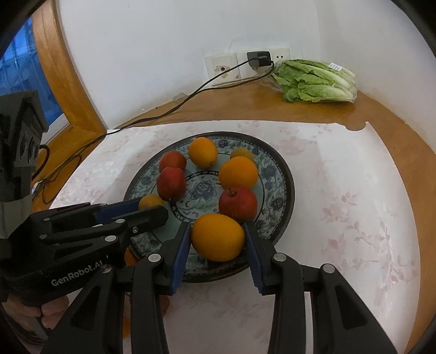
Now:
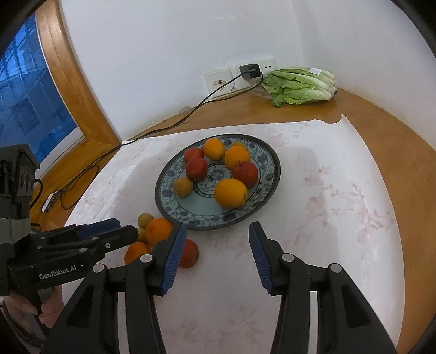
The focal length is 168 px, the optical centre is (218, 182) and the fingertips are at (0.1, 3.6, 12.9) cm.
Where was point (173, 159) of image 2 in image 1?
[152, 160]
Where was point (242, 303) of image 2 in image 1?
out of view
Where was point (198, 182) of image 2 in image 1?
[176, 199]
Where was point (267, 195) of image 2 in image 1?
[273, 237]
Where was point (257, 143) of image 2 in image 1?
[263, 149]
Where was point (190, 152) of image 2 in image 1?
[167, 159]
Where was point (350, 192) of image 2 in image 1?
[376, 233]
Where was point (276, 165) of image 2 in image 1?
[288, 186]
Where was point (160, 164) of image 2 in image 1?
[138, 164]
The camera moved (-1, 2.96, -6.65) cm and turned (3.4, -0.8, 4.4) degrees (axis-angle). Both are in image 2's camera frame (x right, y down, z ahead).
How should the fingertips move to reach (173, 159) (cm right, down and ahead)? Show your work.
Same point in image 1: (152, 160)
Lens distortion: too large to triangulate
Estimated depth ≈ 27.2 cm
Right of the camera ≈ -7.5 cm
Down from the camera ≈ -3.9 cm
Offset = (right, down, depth) - fingertips = (-7.5, -3.9, 27.2) - (0.1, 3.6, 12.9) = (-7.6, -7.5, 14.3) cm
Between the fingers? no
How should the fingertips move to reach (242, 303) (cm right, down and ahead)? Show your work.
Same point in image 1: out of view, so can't triangulate
Estimated depth ≈ 12.4 cm
Right of the camera ≈ 2.2 cm
Down from the camera ≈ 11.1 cm
Offset = (right, down, depth) - fingertips = (2.2, 11.1, 12.4) - (0.1, 3.6, 12.9) = (2.1, 7.5, -0.5) cm
Between the fingers? no
